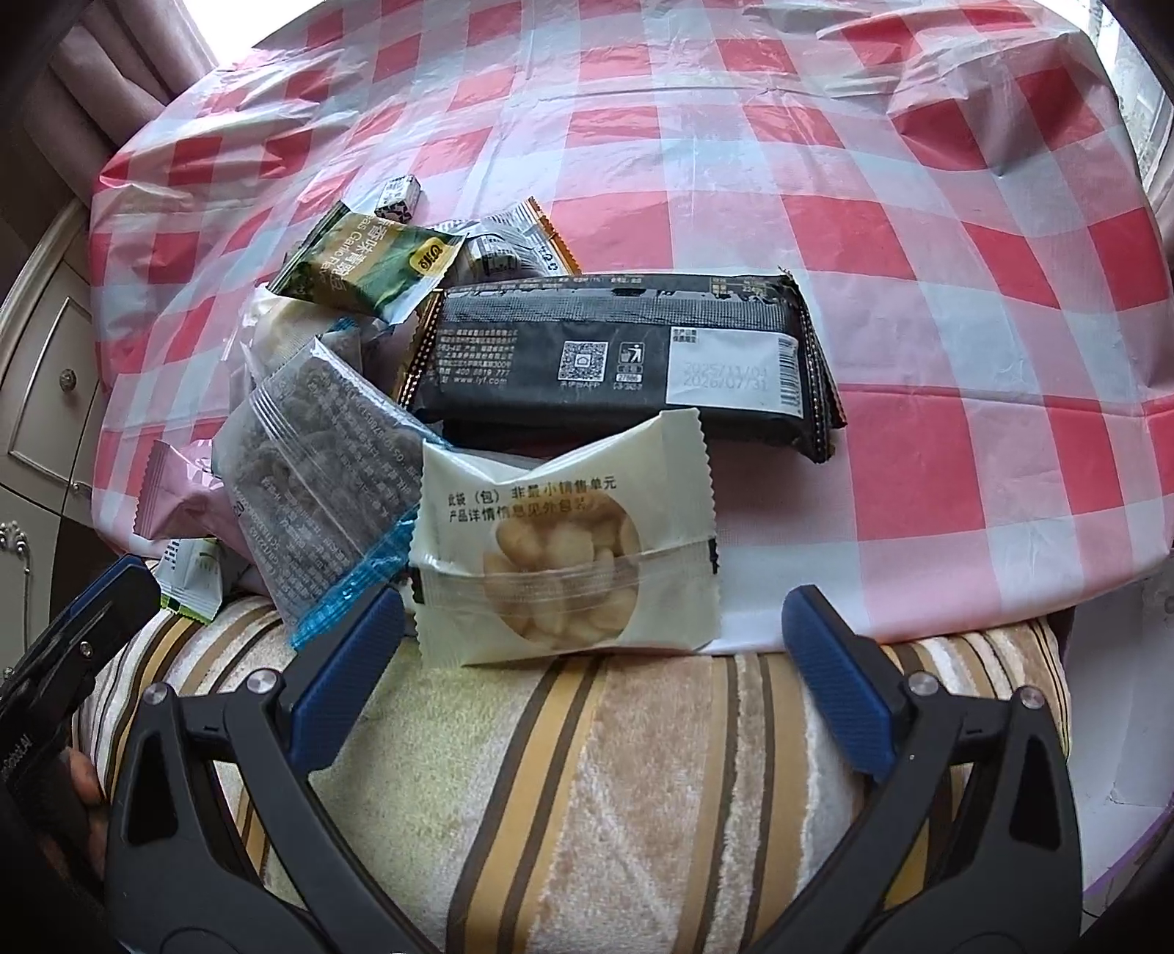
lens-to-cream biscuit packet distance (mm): 103
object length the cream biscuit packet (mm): 79
